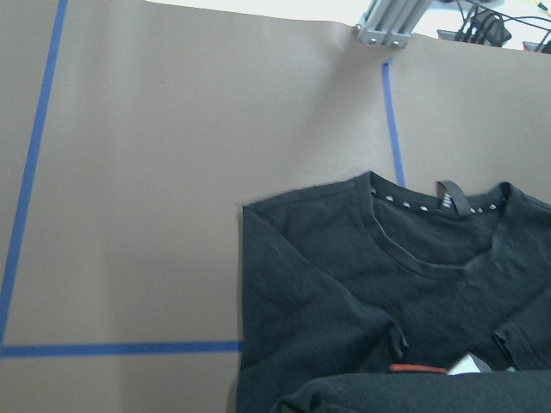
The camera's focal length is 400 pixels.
As far as I can tell, the point at (178, 302) is 377 millimeters from the camera.
As far as I can tell, the point at (140, 169) is 415 millimeters from the camera.
As far as I can tell, the point at (149, 345) is 360 millimeters from the camera.
As far as I can tell, the point at (189, 135) is 439 millimeters from the camera.
As far as I can tell, the point at (47, 301) is 357 millimeters from the camera.
As far as I can tell, the point at (314, 235) is 426 millimeters from the camera.
